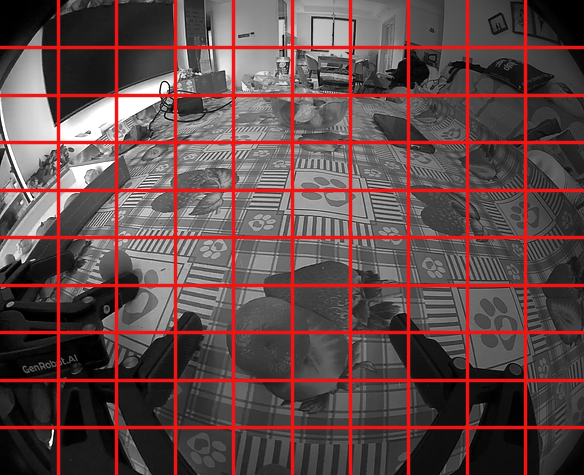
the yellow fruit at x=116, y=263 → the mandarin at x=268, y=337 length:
0.118 m.
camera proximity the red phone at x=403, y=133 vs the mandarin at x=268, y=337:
The mandarin.
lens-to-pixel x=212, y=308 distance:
0.119 m.
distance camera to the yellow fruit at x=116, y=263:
0.118 m.
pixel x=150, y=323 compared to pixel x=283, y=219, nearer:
Pixel x=150, y=323.
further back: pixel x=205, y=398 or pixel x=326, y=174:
Pixel x=326, y=174.
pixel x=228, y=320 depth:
0.115 m.
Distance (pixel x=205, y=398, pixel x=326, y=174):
0.207 m.
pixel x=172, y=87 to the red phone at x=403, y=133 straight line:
2.706 m.
